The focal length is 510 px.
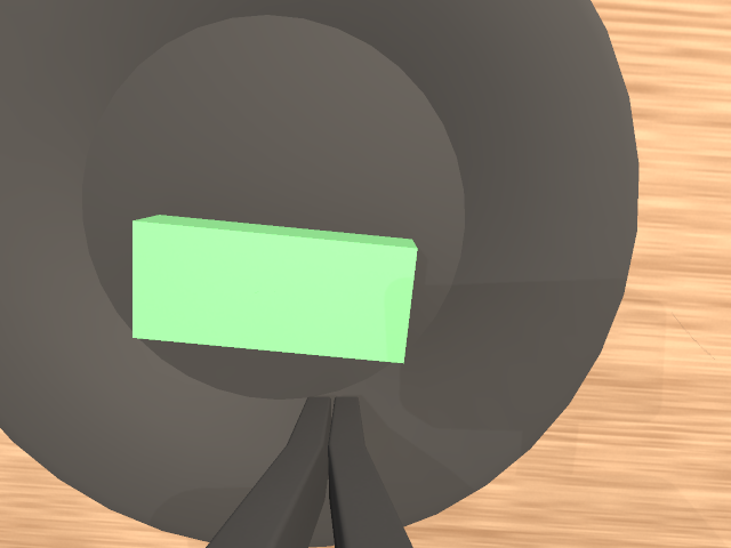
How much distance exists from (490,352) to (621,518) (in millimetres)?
77

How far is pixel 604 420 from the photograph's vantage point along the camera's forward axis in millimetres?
153

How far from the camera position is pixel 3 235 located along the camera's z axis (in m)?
0.132

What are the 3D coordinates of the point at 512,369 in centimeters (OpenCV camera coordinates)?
(4.0, 2.6, 13.6)

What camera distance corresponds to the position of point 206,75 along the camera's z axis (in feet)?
0.426

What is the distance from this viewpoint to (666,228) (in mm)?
141

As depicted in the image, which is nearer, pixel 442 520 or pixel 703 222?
pixel 703 222

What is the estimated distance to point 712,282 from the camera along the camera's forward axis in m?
0.144

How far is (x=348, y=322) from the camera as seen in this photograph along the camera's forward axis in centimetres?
12.7

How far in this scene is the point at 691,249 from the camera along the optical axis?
5.59 inches

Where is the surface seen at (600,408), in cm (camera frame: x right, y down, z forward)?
(7.1, 4.0, 15.2)

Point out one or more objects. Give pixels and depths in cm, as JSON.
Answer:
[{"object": "block", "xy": [272, 288], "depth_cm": 12.5}, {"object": "plate", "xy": [319, 147], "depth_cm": 13.3}]

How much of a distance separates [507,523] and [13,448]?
0.514 ft

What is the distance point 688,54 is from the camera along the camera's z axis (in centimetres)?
13.1

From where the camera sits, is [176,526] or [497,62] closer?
[497,62]

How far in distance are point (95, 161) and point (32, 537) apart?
4.88 inches

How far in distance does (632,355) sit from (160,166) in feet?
0.472
